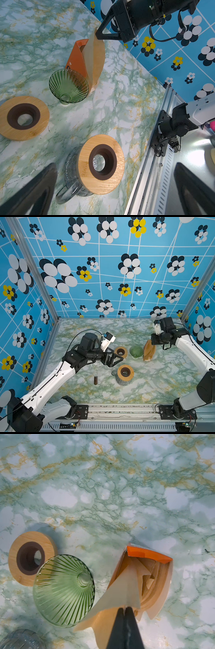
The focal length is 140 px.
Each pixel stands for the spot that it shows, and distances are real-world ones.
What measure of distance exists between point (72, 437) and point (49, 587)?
0.964ft

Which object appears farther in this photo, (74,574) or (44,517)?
(44,517)

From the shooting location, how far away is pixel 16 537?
1.071ft

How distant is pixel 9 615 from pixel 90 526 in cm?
24.9

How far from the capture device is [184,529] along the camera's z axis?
238 millimetres

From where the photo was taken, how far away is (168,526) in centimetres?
24.5

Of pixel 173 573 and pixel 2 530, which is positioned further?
pixel 2 530

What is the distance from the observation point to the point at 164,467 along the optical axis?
25.1 cm

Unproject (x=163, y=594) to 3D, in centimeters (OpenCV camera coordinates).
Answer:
(6.7, 5.8, 15.5)

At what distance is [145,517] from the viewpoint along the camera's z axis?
0.256m

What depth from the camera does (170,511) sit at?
0.245 metres

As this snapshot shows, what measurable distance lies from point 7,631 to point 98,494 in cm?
33.5

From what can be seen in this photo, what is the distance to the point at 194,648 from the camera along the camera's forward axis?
0.226m

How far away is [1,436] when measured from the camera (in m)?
0.349

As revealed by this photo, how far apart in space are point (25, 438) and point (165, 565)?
40.1cm

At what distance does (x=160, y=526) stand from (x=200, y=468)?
128 mm

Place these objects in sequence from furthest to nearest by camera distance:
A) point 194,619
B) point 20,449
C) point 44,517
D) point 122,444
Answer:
point 20,449 > point 44,517 > point 122,444 > point 194,619

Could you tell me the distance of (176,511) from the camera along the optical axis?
243 millimetres

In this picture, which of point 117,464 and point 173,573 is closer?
point 173,573

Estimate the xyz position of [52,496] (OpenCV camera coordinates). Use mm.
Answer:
(-117, -94, 309)

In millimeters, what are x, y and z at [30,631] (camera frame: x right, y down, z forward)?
(-148, 163, 288)

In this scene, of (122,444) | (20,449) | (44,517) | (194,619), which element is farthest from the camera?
(20,449)

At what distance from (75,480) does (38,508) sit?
0.334 ft
